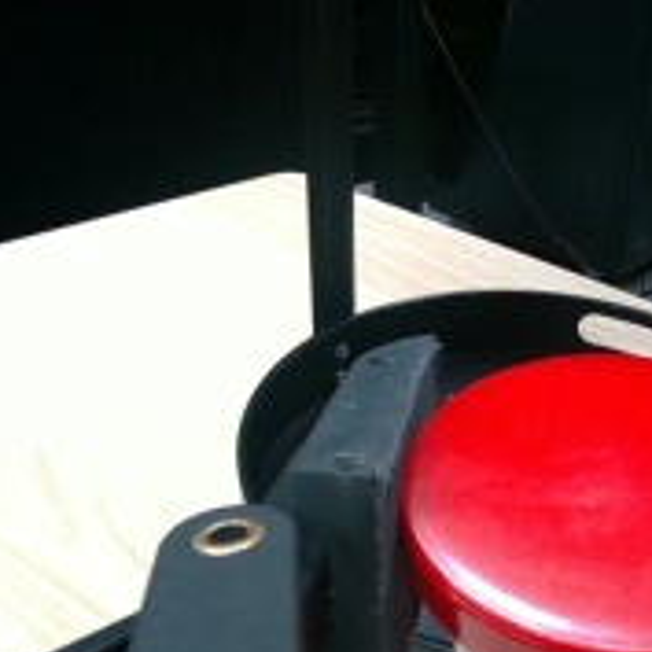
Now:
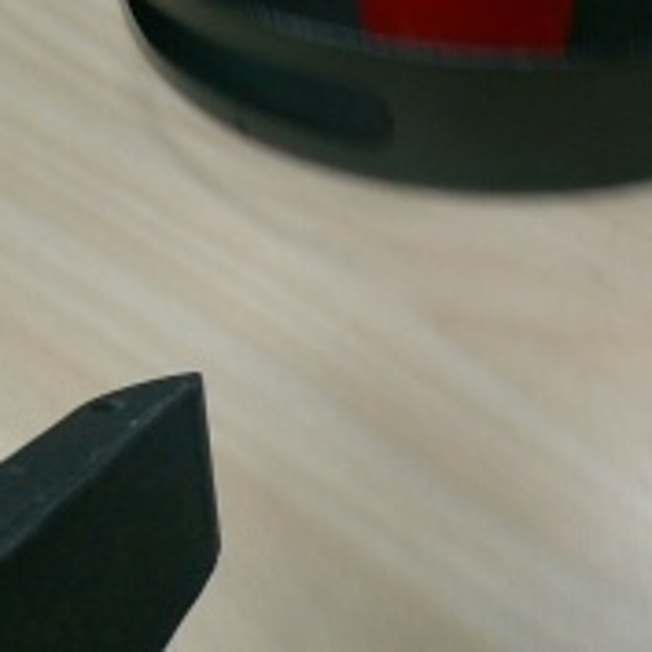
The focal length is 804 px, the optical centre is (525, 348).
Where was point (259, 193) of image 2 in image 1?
out of view
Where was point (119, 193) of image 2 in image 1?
out of view
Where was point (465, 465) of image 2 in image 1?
out of view
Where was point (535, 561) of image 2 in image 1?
out of view
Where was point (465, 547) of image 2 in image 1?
out of view
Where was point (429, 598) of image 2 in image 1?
out of view
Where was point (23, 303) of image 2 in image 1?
out of view
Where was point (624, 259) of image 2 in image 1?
out of view
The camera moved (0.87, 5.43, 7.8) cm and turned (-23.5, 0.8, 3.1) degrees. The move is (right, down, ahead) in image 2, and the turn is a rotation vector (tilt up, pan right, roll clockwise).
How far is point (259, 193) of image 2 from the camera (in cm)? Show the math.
Match in image 1: out of view, so can't triangulate
Depth by eye ≈ 20.4 cm
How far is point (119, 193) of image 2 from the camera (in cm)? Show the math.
Match in image 1: out of view, so can't triangulate
Depth by eye ≈ 20.2 cm
